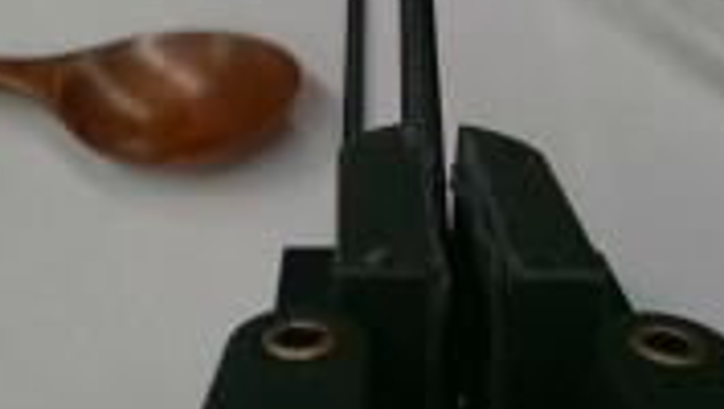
the surface at (693, 165) z distance from camera (m) = 0.200
depth reading for the surface at (566, 312) (m) = 0.070
depth diff the surface at (227, 177) - the surface at (541, 390) (m) = 0.142
the surface at (415, 337) depth (m) = 0.071
depth of the surface at (721, 267) (m) = 0.187
the surface at (296, 345) z-depth (m) = 0.066
